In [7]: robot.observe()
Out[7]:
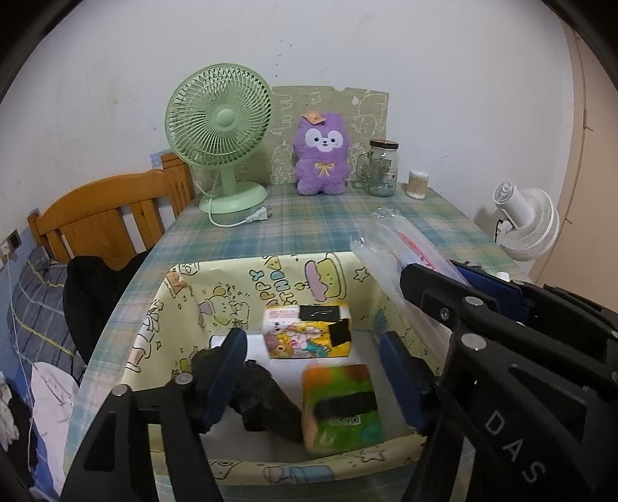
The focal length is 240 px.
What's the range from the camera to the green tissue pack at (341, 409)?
14.7 cm
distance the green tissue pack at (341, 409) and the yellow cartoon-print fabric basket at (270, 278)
11.5 cm
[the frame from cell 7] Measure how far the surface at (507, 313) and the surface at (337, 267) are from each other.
13.3 cm
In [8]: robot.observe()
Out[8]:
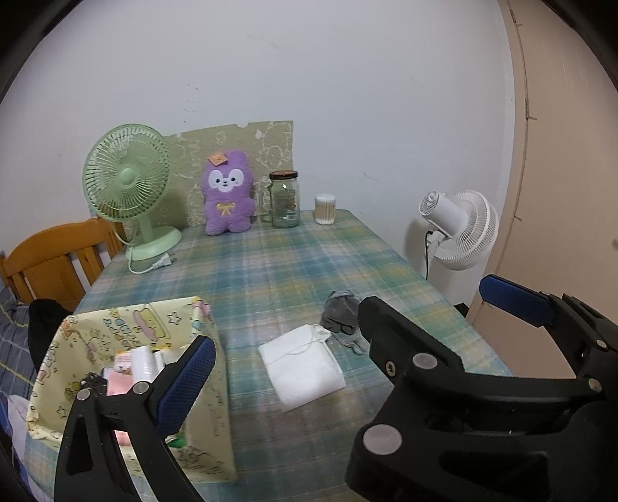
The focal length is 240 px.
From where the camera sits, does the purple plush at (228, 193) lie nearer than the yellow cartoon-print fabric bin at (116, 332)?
No
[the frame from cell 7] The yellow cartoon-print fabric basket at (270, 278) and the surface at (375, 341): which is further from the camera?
The surface at (375, 341)
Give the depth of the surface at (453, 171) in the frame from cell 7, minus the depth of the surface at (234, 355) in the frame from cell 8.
37.3 cm
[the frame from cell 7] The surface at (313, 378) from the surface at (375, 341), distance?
8.5 cm
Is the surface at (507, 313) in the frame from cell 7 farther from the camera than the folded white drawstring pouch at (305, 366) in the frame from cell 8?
No
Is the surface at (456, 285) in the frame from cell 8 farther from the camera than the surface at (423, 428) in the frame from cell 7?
Yes
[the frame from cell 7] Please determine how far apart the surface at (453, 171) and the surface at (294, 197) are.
54.6 cm
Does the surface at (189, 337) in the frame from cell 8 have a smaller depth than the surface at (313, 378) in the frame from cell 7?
No
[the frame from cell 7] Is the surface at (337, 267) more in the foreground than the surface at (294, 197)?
Yes
